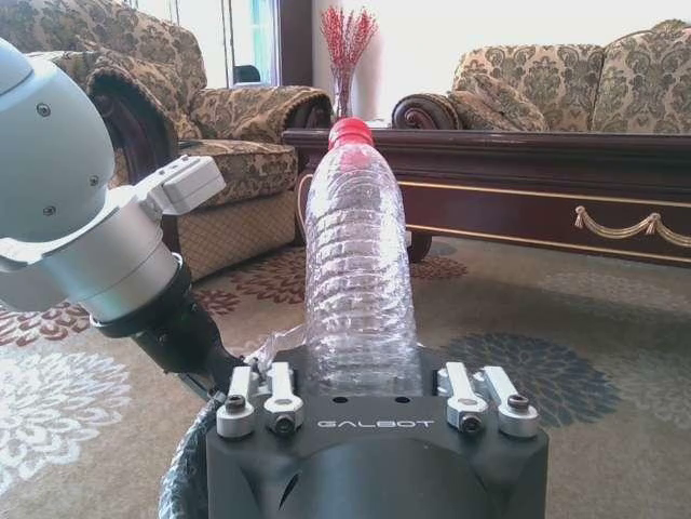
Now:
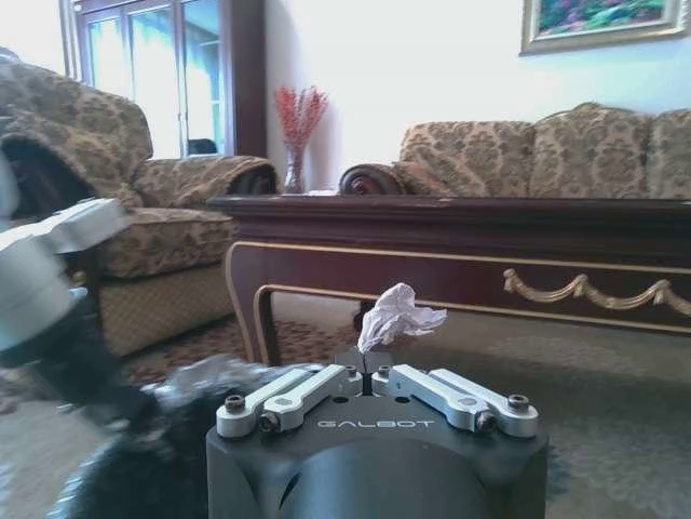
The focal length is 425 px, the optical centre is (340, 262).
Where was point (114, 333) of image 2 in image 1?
[190, 258]
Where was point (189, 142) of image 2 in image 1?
[234, 69]
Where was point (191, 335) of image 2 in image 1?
[253, 262]
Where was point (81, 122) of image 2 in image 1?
[140, 52]
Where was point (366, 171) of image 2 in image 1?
[420, 101]
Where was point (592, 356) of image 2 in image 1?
[644, 293]
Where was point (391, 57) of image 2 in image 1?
out of view
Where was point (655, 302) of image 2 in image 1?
out of view
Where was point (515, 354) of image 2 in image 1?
[565, 288]
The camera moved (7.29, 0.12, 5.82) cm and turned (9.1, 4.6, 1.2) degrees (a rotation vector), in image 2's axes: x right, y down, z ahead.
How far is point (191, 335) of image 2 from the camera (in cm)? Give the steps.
Match in image 1: (253, 262)
Lens distortion: small
Corrected for the turn = (253, 262) rotated by (-9.1, -4.6, -1.2) degrees = (216, 333)
Parallax in x = 216 - 191 = 25 px
Pixels from centre = 216 - 340 = -124 px
Depth = (focal length × move right - pixels from centre × move ahead) / parallax = (425 × 7.29 - (-124) × 5.82) / 25 = (3098.25 - (-721.68)) / 25 = 3819.93 / 25 = 152.8 cm
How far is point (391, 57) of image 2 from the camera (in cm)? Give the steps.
Match in image 1: out of view, so can't triangulate
Estimated depth ≈ 277.4 cm
